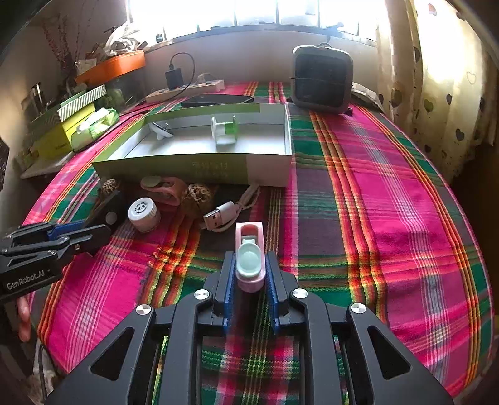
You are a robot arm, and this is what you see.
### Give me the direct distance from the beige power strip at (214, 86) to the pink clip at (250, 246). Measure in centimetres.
Approximately 50.4 centimetres.

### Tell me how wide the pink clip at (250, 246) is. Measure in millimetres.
It measures about 17 millimetres.

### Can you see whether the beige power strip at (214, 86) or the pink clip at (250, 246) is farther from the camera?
The beige power strip, by depth.

